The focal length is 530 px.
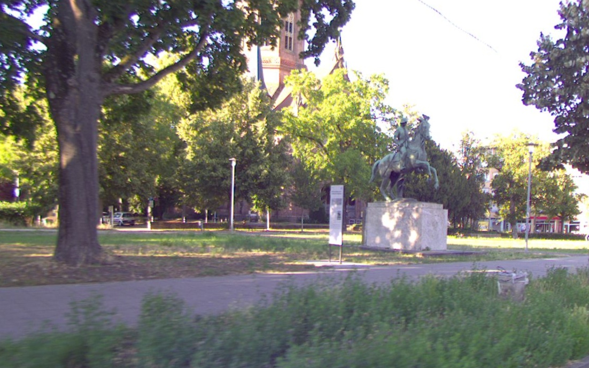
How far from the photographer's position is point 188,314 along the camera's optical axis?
6176mm

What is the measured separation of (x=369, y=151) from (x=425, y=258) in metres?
39.0

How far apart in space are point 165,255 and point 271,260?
2758 mm

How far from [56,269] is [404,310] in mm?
6374

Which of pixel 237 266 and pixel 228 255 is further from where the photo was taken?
pixel 228 255

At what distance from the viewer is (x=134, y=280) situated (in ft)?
30.9

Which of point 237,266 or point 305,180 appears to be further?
point 305,180

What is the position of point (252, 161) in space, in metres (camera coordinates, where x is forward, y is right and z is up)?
(42.42, -3.26, 1.68)

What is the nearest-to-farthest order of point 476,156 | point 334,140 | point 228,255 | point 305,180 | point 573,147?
point 573,147, point 228,255, point 305,180, point 334,140, point 476,156

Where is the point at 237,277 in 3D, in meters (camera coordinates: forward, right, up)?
(10.38, -1.10, -1.76)

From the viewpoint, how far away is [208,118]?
1750 inches

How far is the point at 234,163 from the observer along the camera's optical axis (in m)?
36.0

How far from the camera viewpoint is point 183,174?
141ft

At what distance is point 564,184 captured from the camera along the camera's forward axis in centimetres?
6683

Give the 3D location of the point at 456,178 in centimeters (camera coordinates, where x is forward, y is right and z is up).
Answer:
(6000, 1869, 66)

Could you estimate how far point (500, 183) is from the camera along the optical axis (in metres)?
69.8

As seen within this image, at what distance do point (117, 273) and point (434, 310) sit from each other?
5.72 m

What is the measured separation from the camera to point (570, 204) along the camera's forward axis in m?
76.7

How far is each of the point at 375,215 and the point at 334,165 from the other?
2954 centimetres

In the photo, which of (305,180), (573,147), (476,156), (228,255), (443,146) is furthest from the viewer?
(476,156)

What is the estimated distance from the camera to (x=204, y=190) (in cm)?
4190

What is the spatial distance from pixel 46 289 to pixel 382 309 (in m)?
5.19

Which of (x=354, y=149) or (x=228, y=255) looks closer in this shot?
(x=228, y=255)
